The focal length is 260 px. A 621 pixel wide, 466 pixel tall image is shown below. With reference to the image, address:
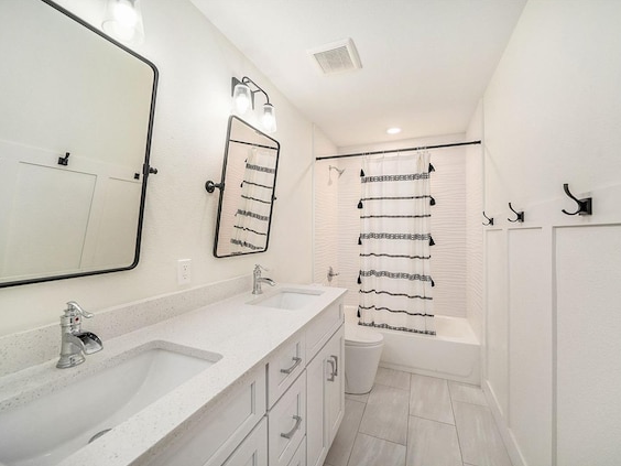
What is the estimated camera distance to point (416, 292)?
231 cm

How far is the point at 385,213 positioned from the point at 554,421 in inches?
66.7

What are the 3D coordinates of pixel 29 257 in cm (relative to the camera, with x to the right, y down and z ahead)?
(-78, 7, 75)

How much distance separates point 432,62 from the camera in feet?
5.44

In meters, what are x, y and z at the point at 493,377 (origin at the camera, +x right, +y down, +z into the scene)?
(1.25, 0.98, 1.77)

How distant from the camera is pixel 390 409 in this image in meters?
1.85

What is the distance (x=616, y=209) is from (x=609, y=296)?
0.24 m

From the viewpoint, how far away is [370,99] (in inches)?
83.4

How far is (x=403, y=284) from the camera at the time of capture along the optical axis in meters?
2.35

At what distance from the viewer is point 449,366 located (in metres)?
2.19

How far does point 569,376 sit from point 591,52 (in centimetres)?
103

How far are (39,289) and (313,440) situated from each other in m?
1.19

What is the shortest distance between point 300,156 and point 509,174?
154 centimetres

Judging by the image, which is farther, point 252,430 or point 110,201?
point 110,201

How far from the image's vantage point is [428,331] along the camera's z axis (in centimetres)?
229

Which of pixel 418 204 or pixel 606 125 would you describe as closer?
pixel 606 125

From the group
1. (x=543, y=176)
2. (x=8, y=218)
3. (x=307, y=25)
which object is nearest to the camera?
(x=8, y=218)

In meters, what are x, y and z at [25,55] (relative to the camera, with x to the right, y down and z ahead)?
(-0.78, -0.48, 0.73)

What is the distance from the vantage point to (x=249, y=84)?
167 cm

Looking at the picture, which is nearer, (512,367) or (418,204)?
(512,367)

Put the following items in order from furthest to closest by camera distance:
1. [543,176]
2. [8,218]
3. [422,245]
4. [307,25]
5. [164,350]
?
[422,245], [307,25], [543,176], [164,350], [8,218]

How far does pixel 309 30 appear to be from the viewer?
1.41 m

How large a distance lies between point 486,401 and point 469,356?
12.6 inches
